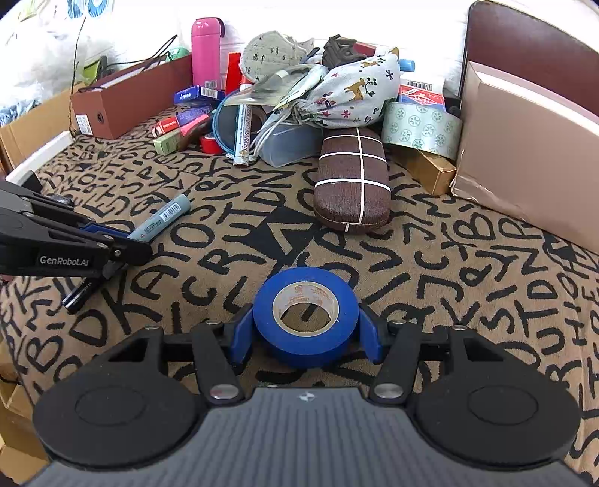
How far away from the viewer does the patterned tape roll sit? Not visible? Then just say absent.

24.7 centimeters

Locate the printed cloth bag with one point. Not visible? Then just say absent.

<352, 90>

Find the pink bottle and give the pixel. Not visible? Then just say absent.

<206, 53>

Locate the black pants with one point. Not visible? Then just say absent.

absent

